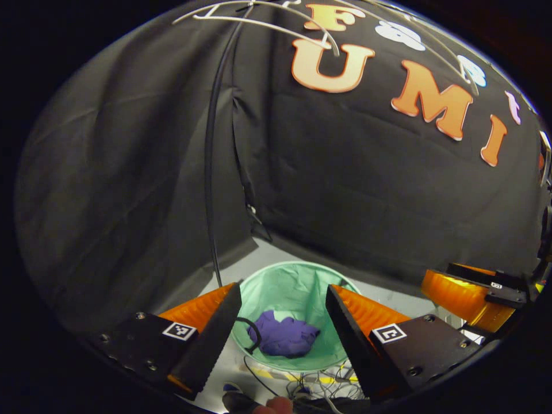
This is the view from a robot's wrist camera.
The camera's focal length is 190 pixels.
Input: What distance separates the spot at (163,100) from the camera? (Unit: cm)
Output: 39cm.
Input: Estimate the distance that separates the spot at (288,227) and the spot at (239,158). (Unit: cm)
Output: 53cm.
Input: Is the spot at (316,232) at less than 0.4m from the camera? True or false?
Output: False.
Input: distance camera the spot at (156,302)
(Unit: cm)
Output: 61cm.
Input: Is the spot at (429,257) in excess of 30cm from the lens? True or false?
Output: True.
